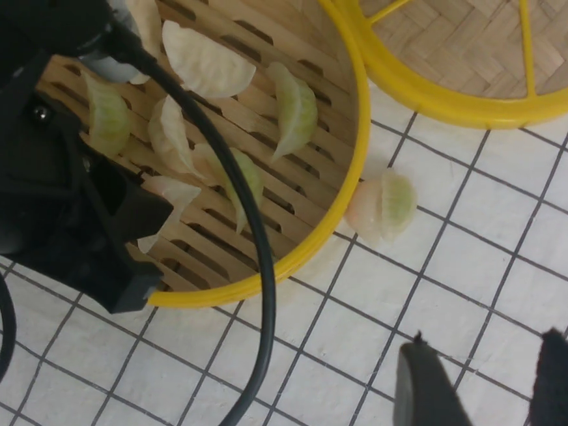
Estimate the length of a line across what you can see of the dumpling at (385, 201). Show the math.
True size ≈ 4.7 cm
Endpoints: (359, 234), (405, 176)
Size in the image = sqrt((405 - 359)^2 + (234 - 176)^2) = 74 px
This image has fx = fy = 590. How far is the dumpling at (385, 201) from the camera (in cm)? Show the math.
Distance from the camera = focal length * true size / size in the image = 590 * 4.7 / 74 = 37.5 cm
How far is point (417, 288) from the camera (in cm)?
37.9
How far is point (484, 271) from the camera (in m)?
0.378
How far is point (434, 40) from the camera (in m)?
0.379
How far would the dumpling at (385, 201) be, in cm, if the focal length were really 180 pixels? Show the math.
Distance from the camera = focal length * true size / size in the image = 180 * 4.7 / 74 = 11.4 cm
